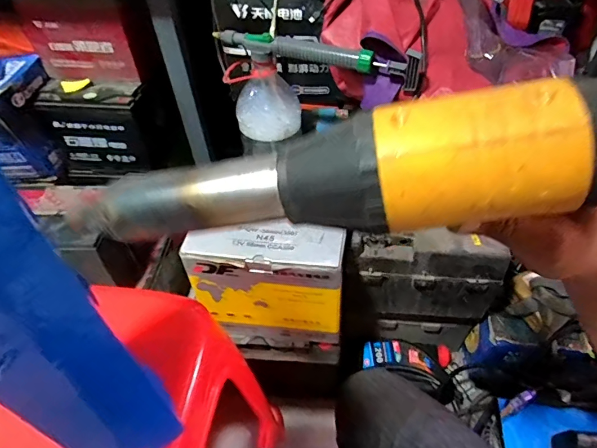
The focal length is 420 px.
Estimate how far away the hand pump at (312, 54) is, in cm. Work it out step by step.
Edges: (214, 38), (411, 67)
Actual span ≈ 27.8 cm
Span in pixels = √((411 − 214)² + (67 − 38)²) = 199 px
Depth = focal length × actual span ÷ span in pixels = 420 × 27.8 ÷ 199 = 58.7 cm
